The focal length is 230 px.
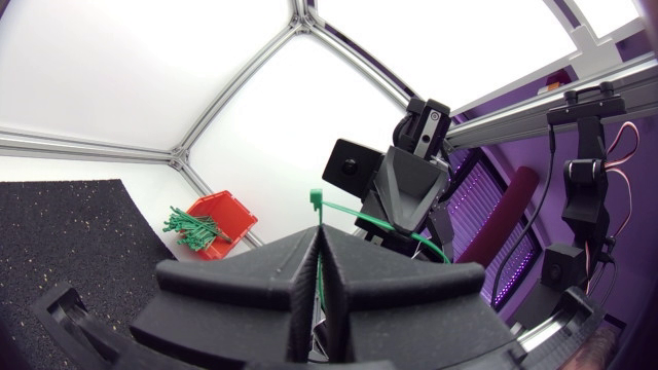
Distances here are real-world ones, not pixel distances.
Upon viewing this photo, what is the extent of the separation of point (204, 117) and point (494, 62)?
926 millimetres

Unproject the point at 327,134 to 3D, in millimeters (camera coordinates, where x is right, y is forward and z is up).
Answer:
(29, 813, 117)

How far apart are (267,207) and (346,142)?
25.91 inches

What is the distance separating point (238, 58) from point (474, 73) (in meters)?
0.747

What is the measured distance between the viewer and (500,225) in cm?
179.8

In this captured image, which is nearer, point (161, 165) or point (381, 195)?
point (381, 195)

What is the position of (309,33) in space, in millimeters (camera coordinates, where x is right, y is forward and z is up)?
(-37, 815, 531)

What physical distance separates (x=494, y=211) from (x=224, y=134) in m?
2.789

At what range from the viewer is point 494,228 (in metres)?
1.852

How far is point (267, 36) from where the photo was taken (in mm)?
765

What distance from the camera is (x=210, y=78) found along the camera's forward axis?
2.285ft

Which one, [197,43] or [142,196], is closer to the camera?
[142,196]

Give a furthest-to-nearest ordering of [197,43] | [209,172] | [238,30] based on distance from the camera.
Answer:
[209,172], [238,30], [197,43]

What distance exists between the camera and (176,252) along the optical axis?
45.1 cm

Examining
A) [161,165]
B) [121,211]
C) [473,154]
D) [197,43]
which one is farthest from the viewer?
[473,154]

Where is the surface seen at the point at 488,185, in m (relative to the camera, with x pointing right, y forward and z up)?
(2.133, 2.372, -0.226)

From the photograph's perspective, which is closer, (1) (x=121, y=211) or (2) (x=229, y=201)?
(1) (x=121, y=211)

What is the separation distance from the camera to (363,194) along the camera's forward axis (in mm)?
211

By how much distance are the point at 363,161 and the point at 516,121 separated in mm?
455

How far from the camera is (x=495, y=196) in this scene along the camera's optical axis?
2358 millimetres

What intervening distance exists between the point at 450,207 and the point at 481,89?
2.345m

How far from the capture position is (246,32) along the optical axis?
0.656 metres

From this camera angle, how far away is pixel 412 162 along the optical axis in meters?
0.161
